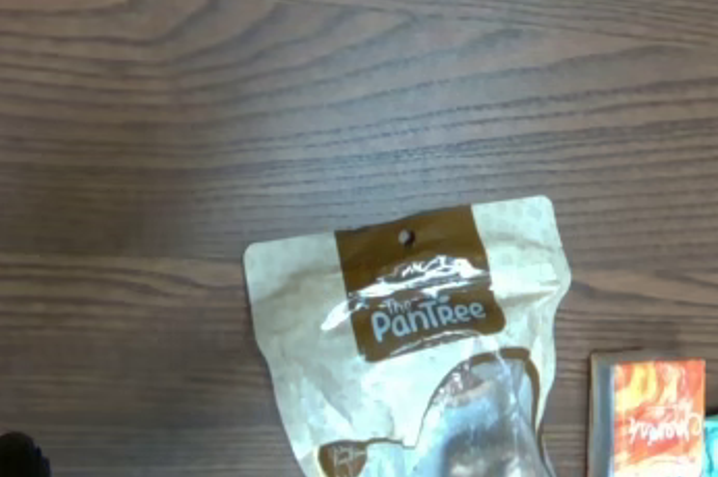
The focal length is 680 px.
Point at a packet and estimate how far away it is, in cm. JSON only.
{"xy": [646, 395], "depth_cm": 33.2}
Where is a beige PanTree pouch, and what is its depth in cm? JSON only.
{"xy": [401, 305], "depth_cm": 30.7}
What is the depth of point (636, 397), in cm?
33.1
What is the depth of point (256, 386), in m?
0.319
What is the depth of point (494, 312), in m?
0.313
